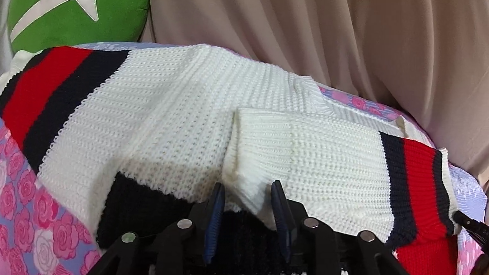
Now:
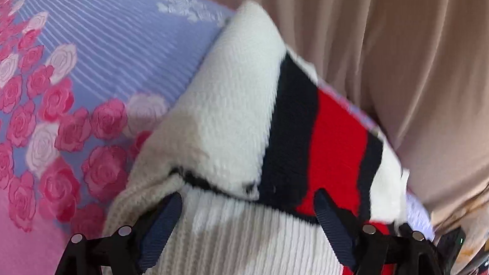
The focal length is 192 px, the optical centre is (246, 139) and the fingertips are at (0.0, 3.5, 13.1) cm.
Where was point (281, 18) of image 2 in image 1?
[262, 40]
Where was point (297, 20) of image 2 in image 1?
[278, 36]
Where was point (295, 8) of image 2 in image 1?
[271, 25]
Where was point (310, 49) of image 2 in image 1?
[304, 61]
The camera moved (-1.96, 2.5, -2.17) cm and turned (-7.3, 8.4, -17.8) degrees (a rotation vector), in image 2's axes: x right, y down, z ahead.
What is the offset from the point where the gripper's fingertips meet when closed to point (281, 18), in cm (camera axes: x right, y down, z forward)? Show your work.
In image 1: (262, 40)
Lens distortion: too large to triangulate
Depth by eye ≈ 24.5 cm
Right of the camera ≈ 5.3 cm
Down from the camera ≈ -18.3 cm
From the fingertips = (right, down, depth) − fingertips = (5.3, -18.3, 24.5) − (0.0, 3.5, 13.1) = (5.3, -21.8, 11.4) cm
Between the fingers? no
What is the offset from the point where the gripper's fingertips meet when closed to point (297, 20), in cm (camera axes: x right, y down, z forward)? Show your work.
In image 1: (278, 36)
Lens distortion: too large to triangulate
Depth by eye ≈ 24.1 cm
Right of the camera ≈ 7.6 cm
Down from the camera ≈ -17.9 cm
From the fingertips = (right, down, depth) − fingertips = (7.6, -17.9, 24.1) − (0.0, 3.5, 13.1) = (7.6, -21.4, 11.0) cm
Between the fingers? no
